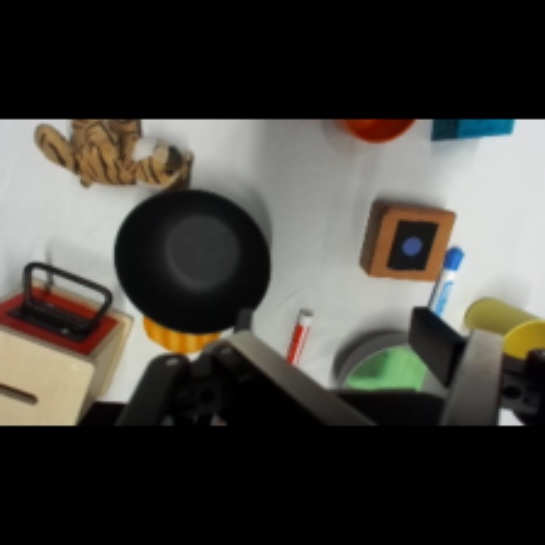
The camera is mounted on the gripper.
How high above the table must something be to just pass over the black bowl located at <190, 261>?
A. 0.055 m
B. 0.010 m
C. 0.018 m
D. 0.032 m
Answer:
A
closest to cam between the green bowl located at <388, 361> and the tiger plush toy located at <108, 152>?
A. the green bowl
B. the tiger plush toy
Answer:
B
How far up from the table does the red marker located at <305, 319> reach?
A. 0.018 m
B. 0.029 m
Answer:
A
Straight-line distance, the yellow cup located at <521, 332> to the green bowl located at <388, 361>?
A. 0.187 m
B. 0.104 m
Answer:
A
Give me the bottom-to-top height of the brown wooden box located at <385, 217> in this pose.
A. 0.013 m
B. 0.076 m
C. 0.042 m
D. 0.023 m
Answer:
C
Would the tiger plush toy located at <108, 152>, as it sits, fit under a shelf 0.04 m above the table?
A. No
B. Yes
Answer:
A
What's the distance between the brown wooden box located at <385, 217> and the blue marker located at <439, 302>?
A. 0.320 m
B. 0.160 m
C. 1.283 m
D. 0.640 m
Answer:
B
